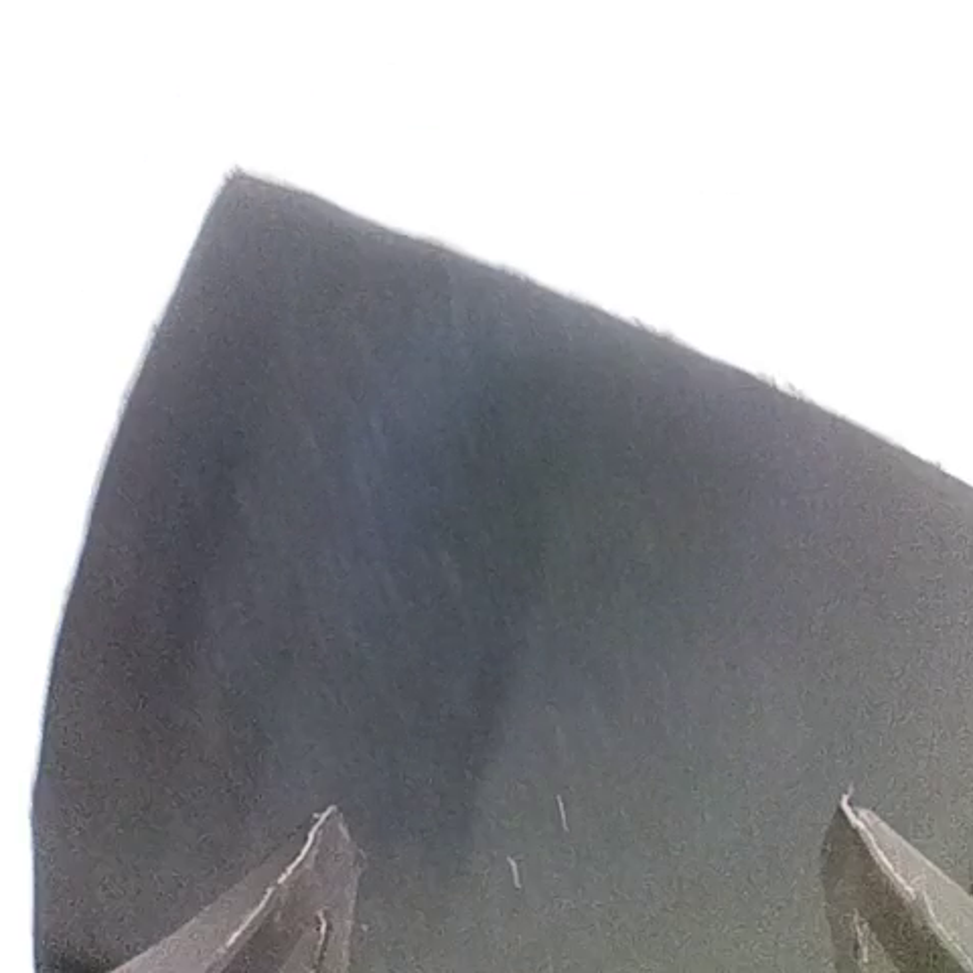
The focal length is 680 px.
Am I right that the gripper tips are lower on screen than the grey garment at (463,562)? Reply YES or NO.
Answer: YES
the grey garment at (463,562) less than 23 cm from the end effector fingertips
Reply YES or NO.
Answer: YES
